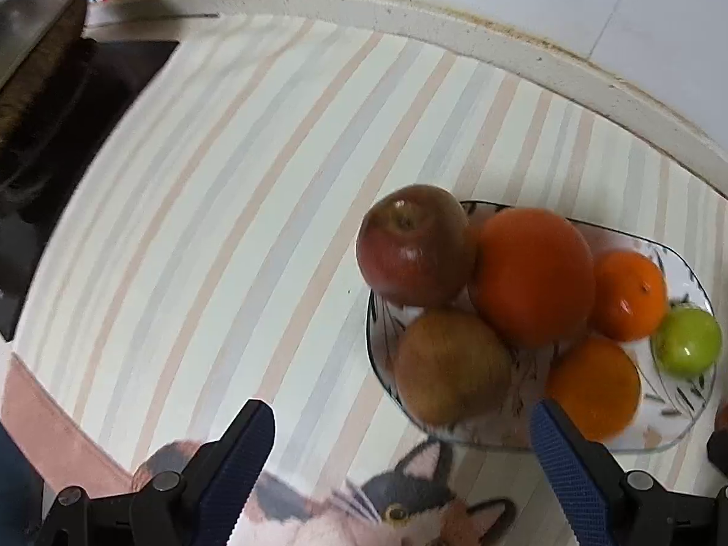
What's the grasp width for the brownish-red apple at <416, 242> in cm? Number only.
6.0
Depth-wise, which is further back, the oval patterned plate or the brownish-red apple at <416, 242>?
oval patterned plate
